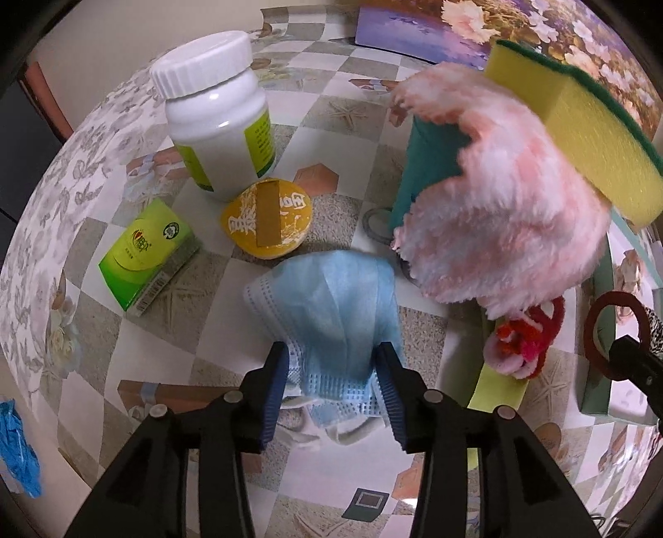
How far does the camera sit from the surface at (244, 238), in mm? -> That's 131 mm.
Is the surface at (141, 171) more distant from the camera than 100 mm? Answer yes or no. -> Yes.
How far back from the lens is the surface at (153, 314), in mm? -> Close to 130 mm.
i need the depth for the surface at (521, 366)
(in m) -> About 0.094 m.
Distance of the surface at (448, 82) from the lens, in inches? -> Roughly 2.7 in from the viewpoint.
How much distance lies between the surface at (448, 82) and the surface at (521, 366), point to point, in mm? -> That's roughly 131 mm.
